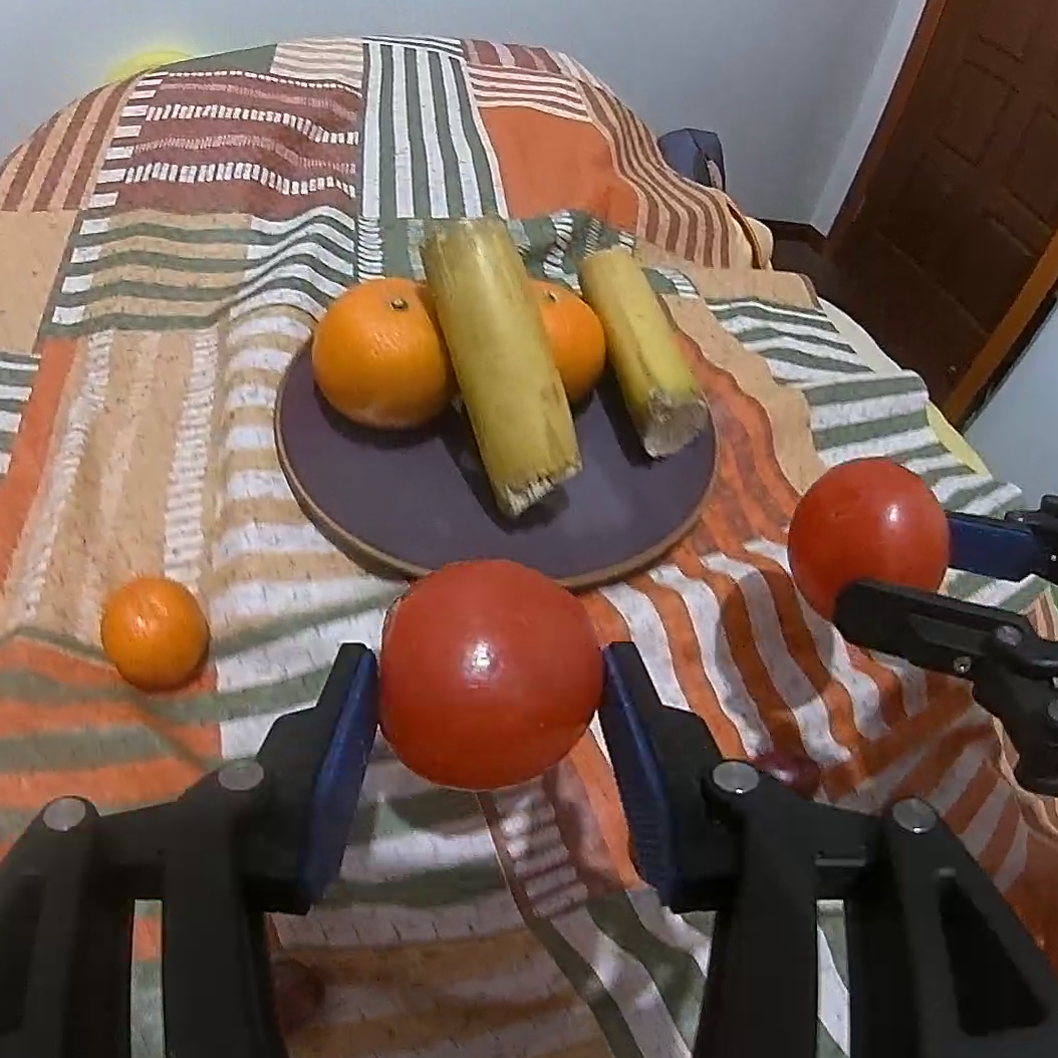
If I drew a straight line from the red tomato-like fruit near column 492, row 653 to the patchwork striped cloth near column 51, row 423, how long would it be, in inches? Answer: 10.4 inches.
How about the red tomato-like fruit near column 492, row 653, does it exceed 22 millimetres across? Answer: Yes.
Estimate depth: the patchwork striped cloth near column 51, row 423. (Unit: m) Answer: 0.242 metres.
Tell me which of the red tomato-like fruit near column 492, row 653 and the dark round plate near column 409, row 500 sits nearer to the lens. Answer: The red tomato-like fruit.
